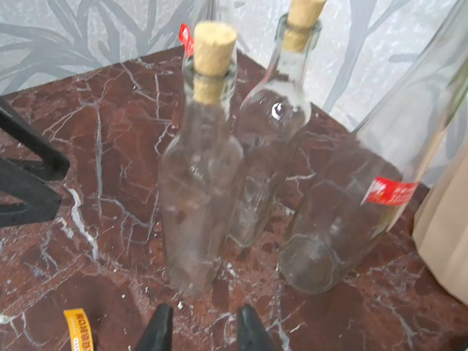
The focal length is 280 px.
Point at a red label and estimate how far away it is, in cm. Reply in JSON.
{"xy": [388, 192], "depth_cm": 20.3}
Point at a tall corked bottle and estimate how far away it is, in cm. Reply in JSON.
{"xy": [274, 114], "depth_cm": 23.3}
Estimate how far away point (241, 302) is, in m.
0.322
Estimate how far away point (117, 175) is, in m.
0.426
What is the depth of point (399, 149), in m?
0.191
